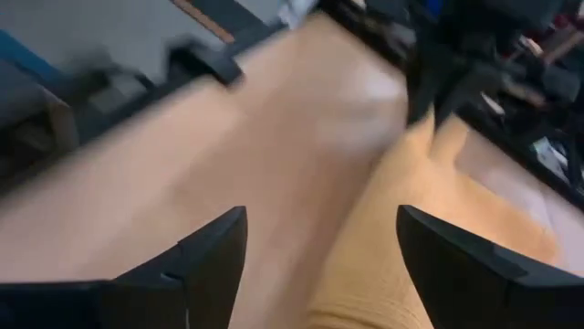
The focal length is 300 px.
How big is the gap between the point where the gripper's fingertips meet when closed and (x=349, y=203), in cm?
12.7

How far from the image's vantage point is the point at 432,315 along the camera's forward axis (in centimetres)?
7.8

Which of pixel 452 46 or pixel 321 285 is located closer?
pixel 321 285

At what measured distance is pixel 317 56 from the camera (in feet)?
1.125

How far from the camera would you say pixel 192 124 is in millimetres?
204

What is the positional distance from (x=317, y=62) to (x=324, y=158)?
0.461 feet

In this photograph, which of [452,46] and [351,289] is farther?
[452,46]

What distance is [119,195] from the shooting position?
15.5 cm

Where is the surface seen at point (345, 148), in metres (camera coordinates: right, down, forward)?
(0.047, -0.016, 0.268)

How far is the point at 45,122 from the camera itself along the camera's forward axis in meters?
0.123

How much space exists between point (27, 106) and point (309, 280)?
0.522 ft

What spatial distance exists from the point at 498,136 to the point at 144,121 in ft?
1.548

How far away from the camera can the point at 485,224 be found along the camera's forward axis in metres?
0.293

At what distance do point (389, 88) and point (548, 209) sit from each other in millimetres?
276

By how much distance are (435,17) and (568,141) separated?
356 mm

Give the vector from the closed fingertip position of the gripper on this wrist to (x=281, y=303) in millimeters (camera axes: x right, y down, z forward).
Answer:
(-17, 57, 53)

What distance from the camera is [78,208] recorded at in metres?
0.143

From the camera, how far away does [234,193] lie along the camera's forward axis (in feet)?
0.620

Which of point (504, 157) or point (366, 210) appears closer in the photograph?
point (366, 210)

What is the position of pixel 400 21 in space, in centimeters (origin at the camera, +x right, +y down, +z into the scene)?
(9.4, -12.7, 25.6)

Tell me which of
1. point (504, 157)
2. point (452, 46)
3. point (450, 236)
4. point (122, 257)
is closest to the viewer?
point (450, 236)

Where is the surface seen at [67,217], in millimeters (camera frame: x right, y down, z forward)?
(-107, 24, 139)

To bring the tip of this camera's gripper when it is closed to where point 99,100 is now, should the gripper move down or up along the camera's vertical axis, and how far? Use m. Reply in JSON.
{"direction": "up", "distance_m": 0.059}

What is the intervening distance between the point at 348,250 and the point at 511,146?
0.390 metres

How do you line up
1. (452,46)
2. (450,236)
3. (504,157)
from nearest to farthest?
1. (450,236)
2. (452,46)
3. (504,157)

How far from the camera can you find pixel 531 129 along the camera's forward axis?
1.388 feet

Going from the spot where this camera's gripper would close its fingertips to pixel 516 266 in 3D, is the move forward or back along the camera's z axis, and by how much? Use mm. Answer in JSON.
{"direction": "back", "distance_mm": 45}
